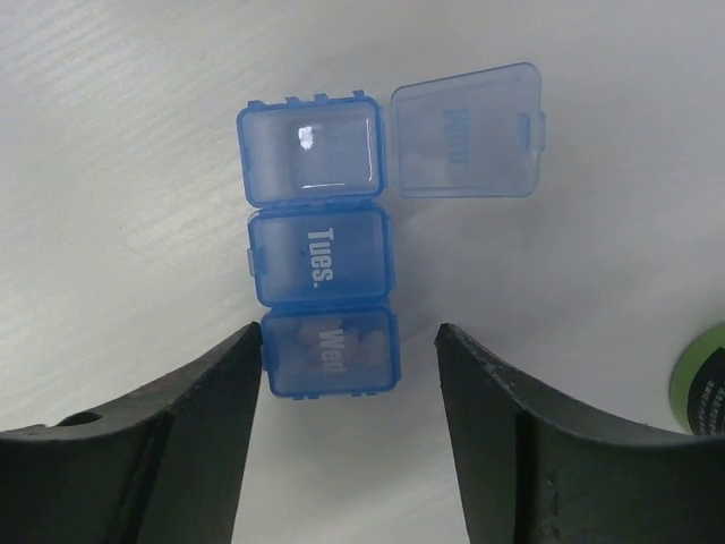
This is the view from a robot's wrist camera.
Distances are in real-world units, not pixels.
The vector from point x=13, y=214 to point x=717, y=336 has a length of 0.236 m.
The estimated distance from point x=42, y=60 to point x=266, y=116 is 0.079 m.
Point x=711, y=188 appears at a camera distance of 0.139 m.
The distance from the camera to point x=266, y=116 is 0.119 m.
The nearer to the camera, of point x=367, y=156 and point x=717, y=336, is point x=367, y=156.
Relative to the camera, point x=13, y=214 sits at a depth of 0.147 m.
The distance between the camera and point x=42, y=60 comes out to 0.136 m.
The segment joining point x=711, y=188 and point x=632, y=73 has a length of 0.045 m.
